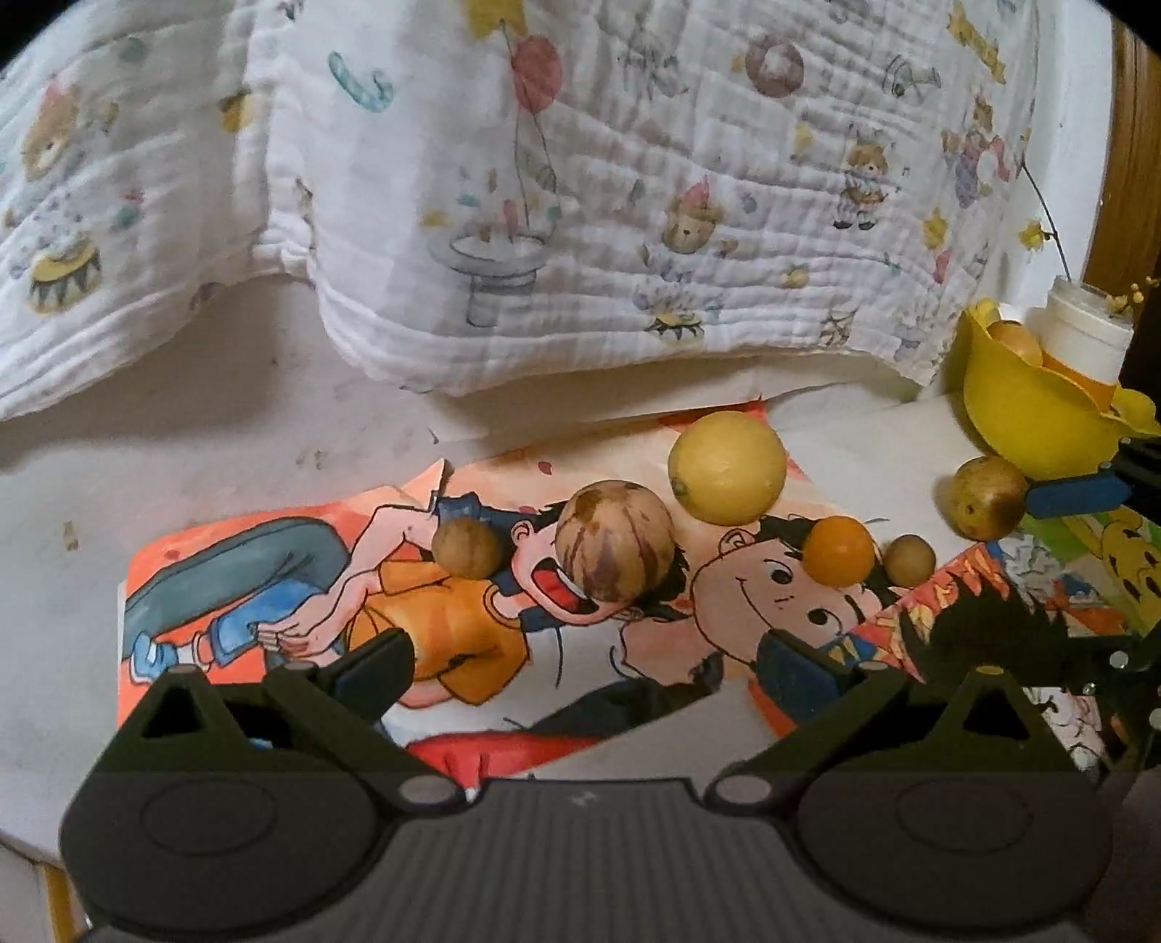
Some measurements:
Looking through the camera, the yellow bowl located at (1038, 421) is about 28.7 cm away.
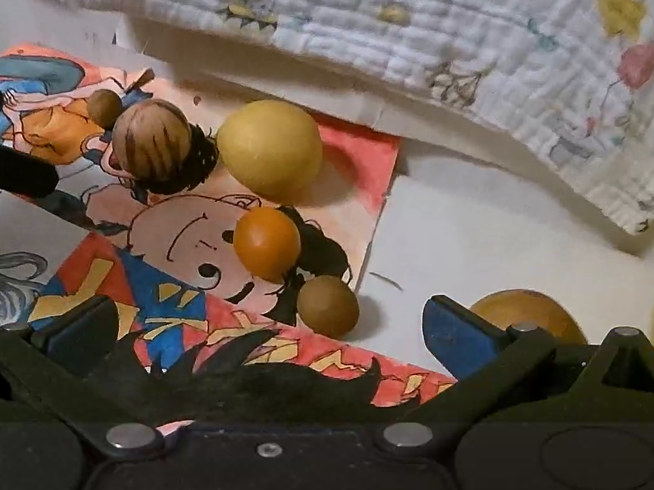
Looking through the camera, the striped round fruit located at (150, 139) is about 26.9 cm away.
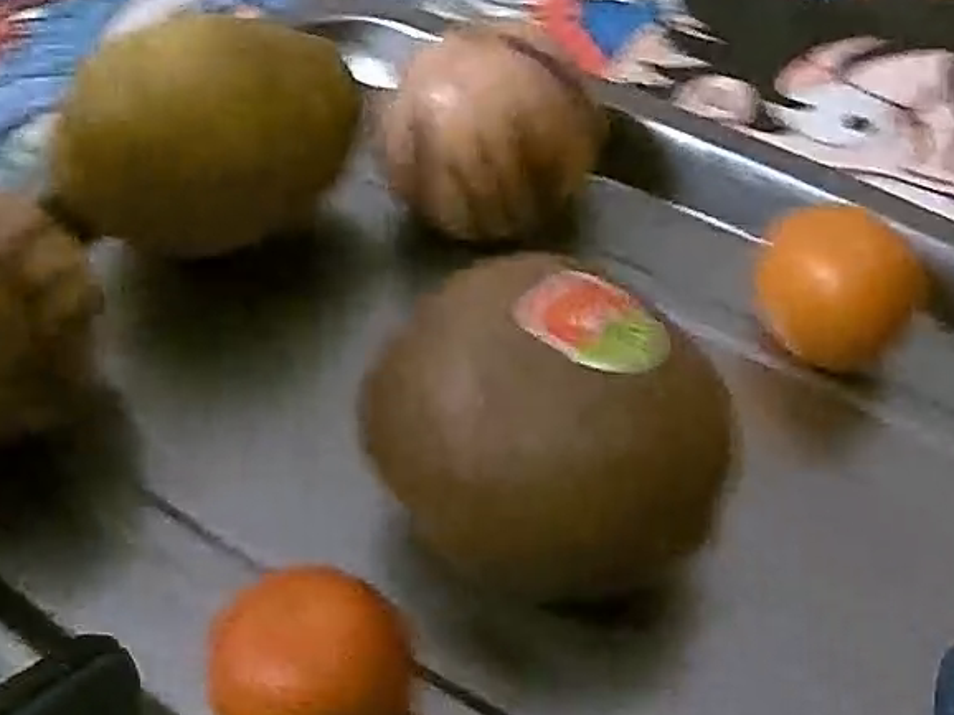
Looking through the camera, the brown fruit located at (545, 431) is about 19.2 cm away.
